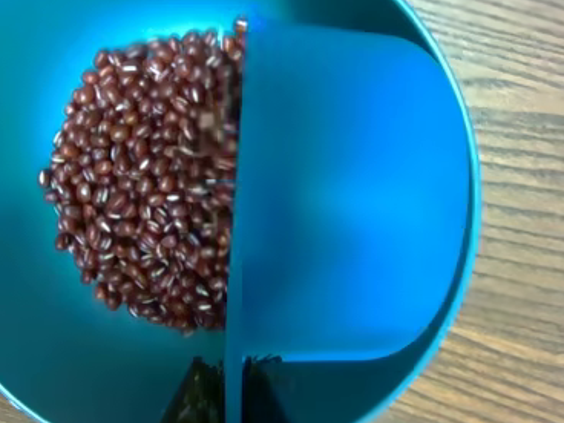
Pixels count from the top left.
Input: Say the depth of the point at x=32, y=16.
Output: About 14.8 cm.
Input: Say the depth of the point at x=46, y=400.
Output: About 15.7 cm.
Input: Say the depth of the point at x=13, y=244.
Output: About 17.5 cm.
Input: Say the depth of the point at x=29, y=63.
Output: About 16.2 cm.
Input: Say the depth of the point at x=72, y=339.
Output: About 18.1 cm.
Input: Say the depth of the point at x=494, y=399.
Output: About 26.5 cm.
